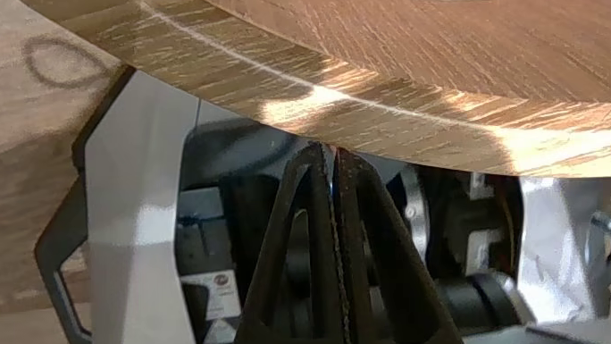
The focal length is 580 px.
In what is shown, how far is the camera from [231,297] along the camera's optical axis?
0.600m

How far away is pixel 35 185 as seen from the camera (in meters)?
0.750

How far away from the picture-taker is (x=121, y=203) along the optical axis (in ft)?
1.661

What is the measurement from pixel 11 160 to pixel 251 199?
0.372 metres

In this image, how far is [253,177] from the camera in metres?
0.531

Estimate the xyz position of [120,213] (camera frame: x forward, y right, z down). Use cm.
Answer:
(51.0, -16.4, 3.7)

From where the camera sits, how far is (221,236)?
1.862 feet

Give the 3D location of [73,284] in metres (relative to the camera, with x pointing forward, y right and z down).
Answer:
(0.552, -0.223, 0.108)

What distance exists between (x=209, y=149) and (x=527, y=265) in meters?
0.331

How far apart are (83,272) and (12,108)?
0.909 ft

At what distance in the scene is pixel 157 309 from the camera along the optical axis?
548 mm

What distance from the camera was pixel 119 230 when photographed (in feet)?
1.695

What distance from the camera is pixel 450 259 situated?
649mm

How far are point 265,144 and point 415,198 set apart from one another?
187 millimetres

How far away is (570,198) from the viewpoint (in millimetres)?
555

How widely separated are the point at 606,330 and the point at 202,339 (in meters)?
0.406

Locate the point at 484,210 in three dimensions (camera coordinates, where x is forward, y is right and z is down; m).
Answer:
(0.626, 0.188, 0.041)

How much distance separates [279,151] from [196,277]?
16.6cm
